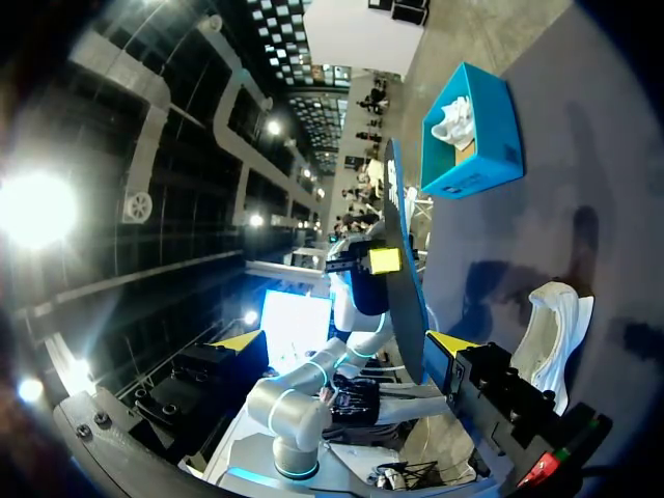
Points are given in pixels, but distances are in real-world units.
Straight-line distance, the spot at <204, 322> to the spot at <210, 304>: 0.53 m.
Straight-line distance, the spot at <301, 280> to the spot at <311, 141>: 5.06 m.
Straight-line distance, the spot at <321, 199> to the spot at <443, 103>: 7.12 m.
